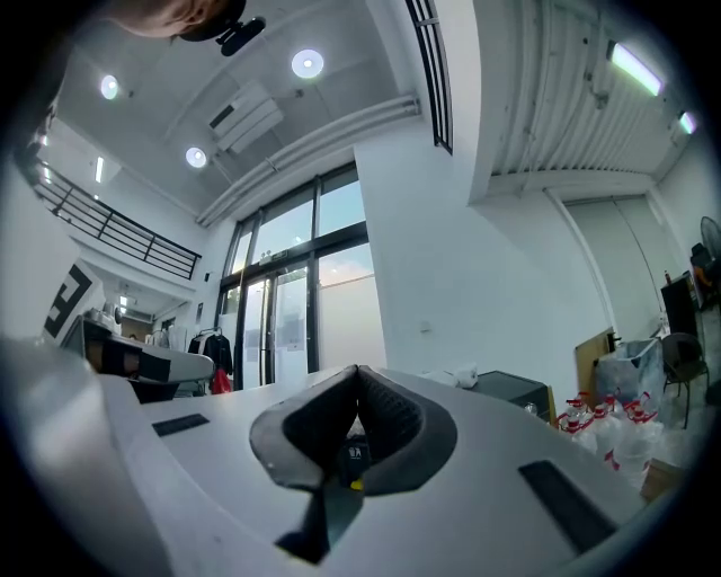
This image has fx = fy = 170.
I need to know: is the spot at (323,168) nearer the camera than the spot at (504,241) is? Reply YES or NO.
NO
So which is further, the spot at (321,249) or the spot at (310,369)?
the spot at (321,249)
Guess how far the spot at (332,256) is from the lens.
242 centimeters
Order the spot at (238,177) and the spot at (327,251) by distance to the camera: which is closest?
the spot at (327,251)
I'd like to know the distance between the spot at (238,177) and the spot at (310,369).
492 centimeters
